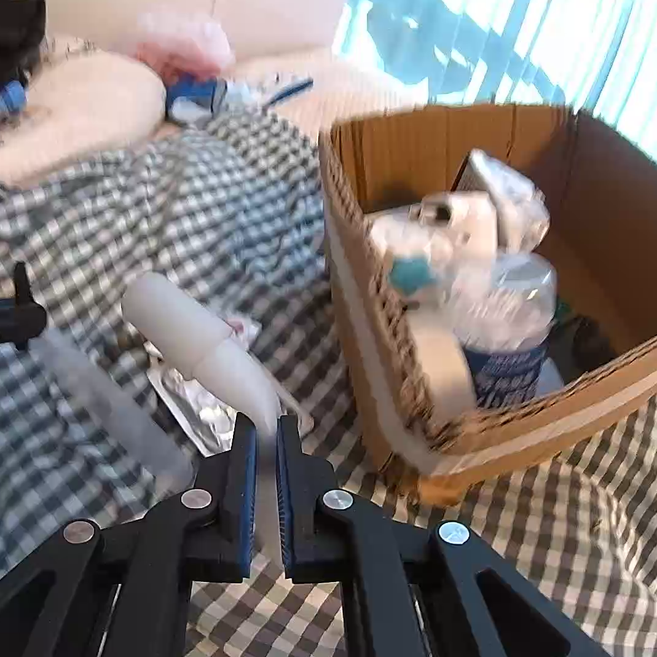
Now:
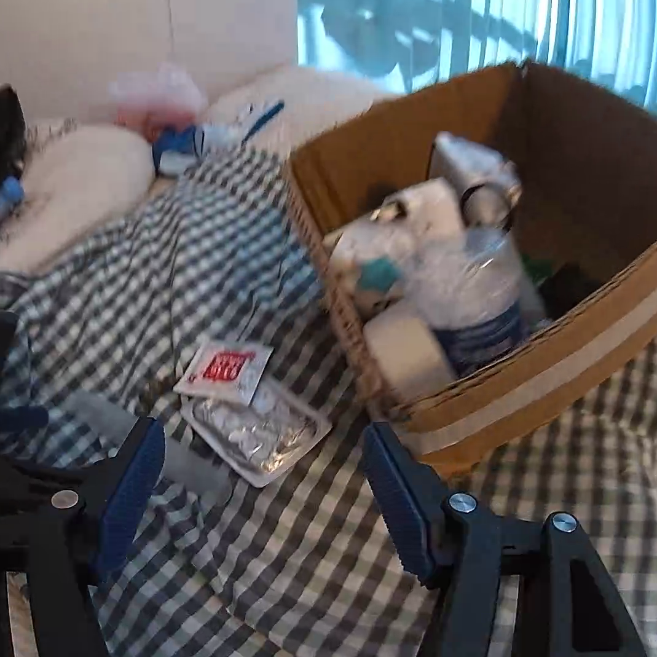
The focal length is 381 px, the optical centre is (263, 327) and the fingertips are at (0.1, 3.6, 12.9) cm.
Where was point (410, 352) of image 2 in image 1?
[445, 366]
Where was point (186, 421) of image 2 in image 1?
[152, 386]
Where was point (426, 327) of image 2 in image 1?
[457, 344]
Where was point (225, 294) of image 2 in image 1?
[217, 256]
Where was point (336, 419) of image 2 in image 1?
[319, 417]
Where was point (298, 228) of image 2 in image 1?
[338, 202]
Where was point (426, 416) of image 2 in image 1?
[469, 440]
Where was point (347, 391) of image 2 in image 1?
[333, 389]
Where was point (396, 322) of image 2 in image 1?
[432, 330]
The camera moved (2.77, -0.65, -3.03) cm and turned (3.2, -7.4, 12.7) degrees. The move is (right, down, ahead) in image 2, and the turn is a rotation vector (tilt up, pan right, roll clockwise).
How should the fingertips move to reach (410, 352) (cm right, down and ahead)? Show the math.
Match in image 1: (445, 366)
Lens distortion: significant, but it mostly cancels in the depth
With the camera's turn undone = (445, 366) rotated by (-3.2, 7.4, -12.7) degrees = (518, 341)
Shift in x = 518 - 410 = 108 px
Pixels from centre = 518 - 263 = 255 px
Depth = (focal length × move right - pixels from centre × move ahead) / shift = (381 × 2.77 - 255 × (-3.03)) / 108 = (1055.37 - (-772.65)) / 108 = 1828.02 / 108 = 16.9 cm
Right of the camera ≈ 6.9 cm
Down from the camera ≈ 1.1 cm
From the fingertips = (right, down, depth) - fingertips = (6.9, 1.1, 16.9) - (0.1, 3.6, 12.9) = (6.8, -2.5, 4.0) cm
Is that point where the fingertips would close? no
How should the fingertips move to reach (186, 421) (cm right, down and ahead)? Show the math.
Match in image 1: (152, 386)
Lens distortion: small
With the camera's turn undone = (152, 386) rotated by (-3.2, 7.4, -12.7) degrees = (220, 423)
Shift in x = 220 - 186 = 34 px
Pixels from centre = 220 - 263 = -43 px
Depth = (focal length × move right - pixels from centre × move ahead) / shift = (381 × 2.77 - (-43) × (-3.03)) / 34 = (1055.37 - 130.29) / 34 = 925.08 / 34 = 27.2 cm
Right of the camera ≈ -5.8 cm
Down from the camera ≈ 6.9 cm
From the fingertips = (right, down, depth) - fingertips = (-5.8, 6.9, 27.2) - (0.1, 3.6, 12.9) = (-5.9, 3.3, 14.3) cm
Is that point where the fingertips would close? no
